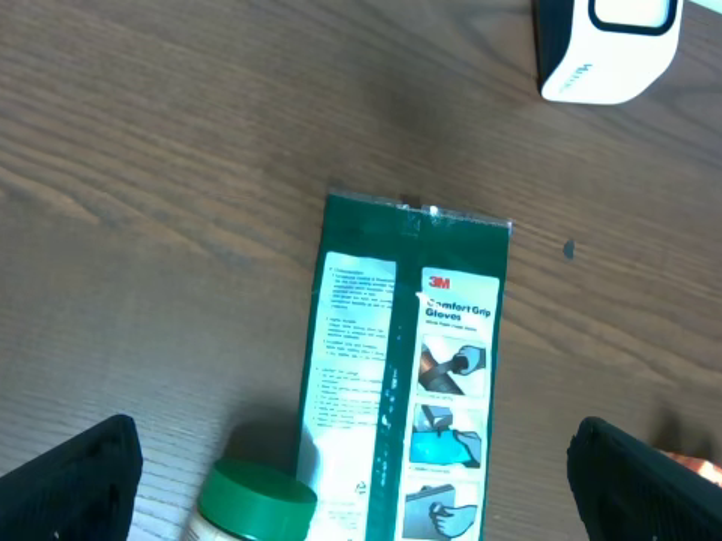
Prompt: Need depth of the jar at (254, 504) from the camera. Answer in a sentence.
Response: The jar at (254, 504) sits about 253 millimeters away.

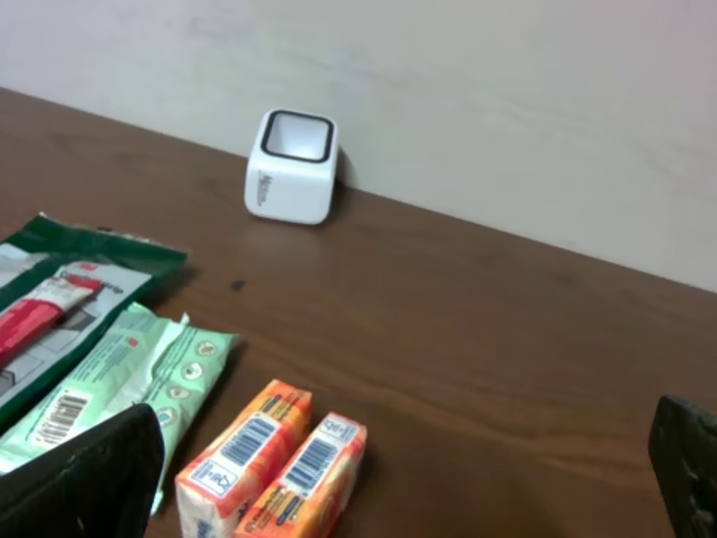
Prompt: Need depth of the white scanner cube at (292, 166) from the camera. Answer in a sentence.
Response: The white scanner cube at (292, 166) sits about 496 millimeters away.

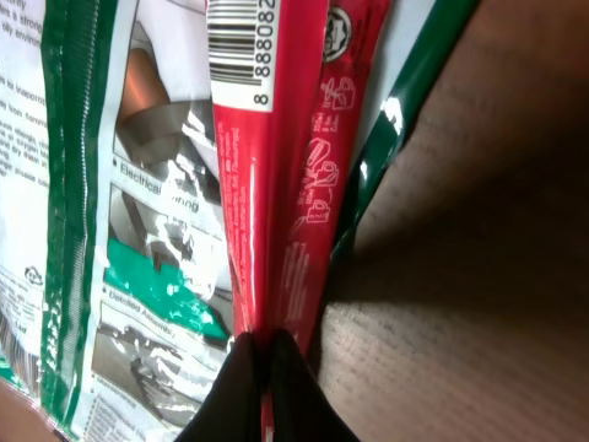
Prompt: Need depth of the red sachet at (279, 172) from the camera. Answer in a sentence.
Response: The red sachet at (279, 172) sits about 73 millimeters away.

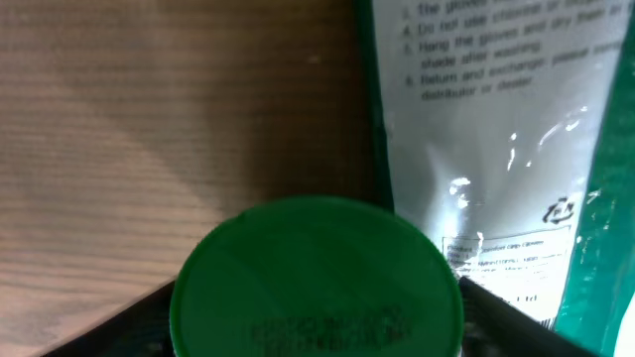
Prompt: Need depth of the green package at (476, 149) from the camera. Answer in a sentence.
Response: The green package at (476, 149) sits about 80 millimeters away.

